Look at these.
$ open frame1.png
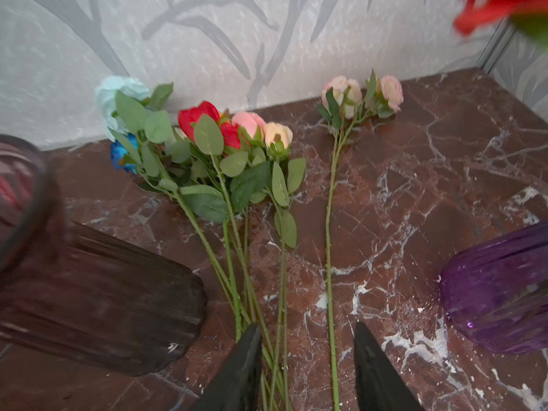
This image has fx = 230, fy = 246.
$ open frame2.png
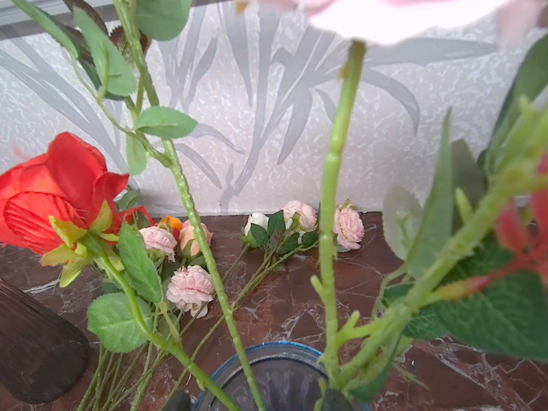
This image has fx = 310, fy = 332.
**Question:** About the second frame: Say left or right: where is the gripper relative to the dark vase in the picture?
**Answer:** right

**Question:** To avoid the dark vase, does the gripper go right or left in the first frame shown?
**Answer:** right

